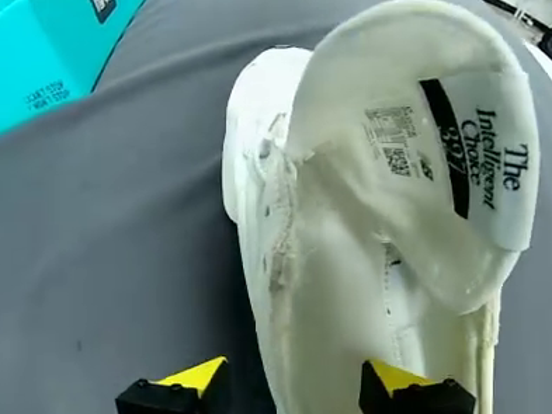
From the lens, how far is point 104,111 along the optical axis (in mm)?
234

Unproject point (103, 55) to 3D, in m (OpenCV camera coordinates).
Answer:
(-0.194, -0.176, 0.260)

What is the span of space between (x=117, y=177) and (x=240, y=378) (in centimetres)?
16.6

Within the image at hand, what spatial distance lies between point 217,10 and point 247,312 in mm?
344

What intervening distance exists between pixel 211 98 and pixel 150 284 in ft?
0.503

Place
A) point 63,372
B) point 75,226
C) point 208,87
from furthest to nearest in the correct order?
point 208,87, point 75,226, point 63,372

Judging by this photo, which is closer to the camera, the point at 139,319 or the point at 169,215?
the point at 139,319

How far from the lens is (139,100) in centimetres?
23.7

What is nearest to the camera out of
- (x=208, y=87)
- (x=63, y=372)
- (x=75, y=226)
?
(x=63, y=372)

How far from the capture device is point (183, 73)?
0.250m

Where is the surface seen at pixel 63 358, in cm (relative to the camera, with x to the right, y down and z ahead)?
(-15.0, 9.6, 14.6)

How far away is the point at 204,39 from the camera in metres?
0.275

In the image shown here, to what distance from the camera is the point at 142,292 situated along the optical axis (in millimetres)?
167

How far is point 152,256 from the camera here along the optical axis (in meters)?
0.177

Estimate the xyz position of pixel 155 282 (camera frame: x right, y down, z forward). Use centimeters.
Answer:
(-7.6, 4.5, 17.0)

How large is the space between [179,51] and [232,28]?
63 millimetres

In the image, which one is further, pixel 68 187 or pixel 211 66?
pixel 211 66

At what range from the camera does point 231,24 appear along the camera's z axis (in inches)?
11.33

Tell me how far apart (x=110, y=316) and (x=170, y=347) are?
0.047m

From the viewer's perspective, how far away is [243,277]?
17.2 centimetres

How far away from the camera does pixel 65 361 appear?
145 millimetres

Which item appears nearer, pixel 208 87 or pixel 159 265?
pixel 159 265

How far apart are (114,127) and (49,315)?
6.30 inches
